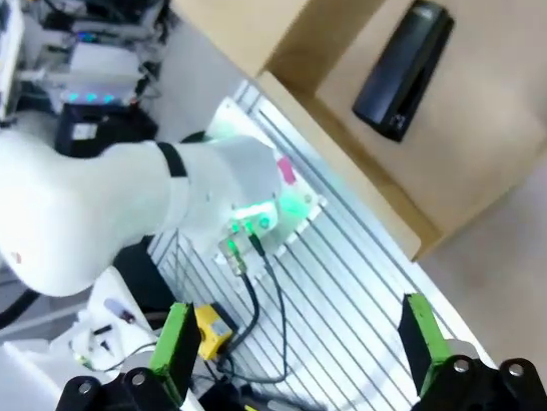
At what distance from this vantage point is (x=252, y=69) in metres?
0.270

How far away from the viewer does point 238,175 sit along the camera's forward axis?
48.8 cm

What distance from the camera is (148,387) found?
86 mm

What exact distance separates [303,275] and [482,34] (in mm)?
409

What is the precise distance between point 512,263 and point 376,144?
15.4cm

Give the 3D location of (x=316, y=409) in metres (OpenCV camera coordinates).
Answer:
(0.072, 0.348, 0.554)

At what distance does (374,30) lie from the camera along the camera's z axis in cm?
29.2

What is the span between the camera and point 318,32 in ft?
0.885

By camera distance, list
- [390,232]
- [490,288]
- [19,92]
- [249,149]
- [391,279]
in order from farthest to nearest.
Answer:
[19,92] > [249,149] > [391,279] > [490,288] > [390,232]

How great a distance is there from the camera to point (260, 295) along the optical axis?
23.50 inches

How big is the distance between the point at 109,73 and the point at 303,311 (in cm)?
180.9

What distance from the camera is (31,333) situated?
2.121 metres

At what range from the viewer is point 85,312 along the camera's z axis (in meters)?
0.800

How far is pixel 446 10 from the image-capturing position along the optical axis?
0.748 feet

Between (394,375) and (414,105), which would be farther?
(394,375)

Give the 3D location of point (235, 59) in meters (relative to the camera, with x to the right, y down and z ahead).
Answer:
(-0.030, -0.118, 0.278)

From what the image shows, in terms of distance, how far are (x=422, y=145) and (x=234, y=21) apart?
0.186 m

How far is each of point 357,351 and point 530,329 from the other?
0.984 ft

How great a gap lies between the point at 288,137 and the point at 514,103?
0.337 metres

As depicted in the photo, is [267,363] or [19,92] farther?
[19,92]

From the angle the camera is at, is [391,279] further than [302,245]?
No

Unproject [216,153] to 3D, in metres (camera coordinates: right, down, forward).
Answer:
(-0.075, -0.068, 0.476)

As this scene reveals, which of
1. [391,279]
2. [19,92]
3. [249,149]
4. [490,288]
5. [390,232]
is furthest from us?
[19,92]
